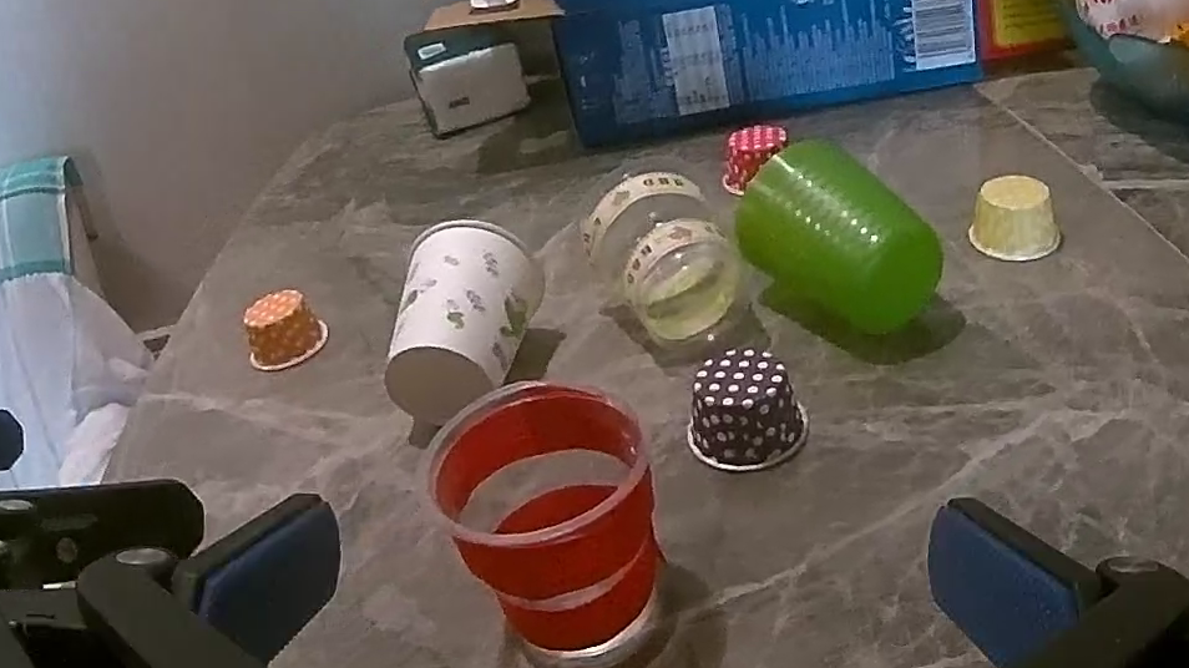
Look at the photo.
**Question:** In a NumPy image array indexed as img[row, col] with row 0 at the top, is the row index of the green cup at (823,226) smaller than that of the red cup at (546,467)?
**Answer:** Yes

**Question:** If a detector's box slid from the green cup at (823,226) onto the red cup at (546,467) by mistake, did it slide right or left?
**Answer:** Left

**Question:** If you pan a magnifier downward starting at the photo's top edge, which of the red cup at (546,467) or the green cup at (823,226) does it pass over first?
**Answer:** The green cup

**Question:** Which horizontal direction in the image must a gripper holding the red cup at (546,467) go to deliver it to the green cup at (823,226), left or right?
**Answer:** Right

